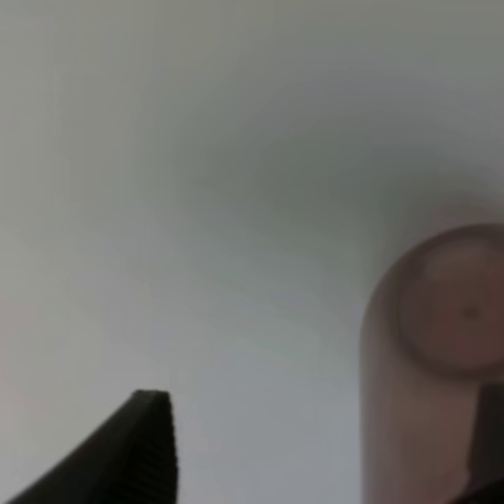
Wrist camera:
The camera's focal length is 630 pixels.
gripper lateral delta to the translucent mauve cup at (470, 327)	Right by 1.7 inches.
camera depth of the translucent mauve cup at (470, 327)	7.3 inches.
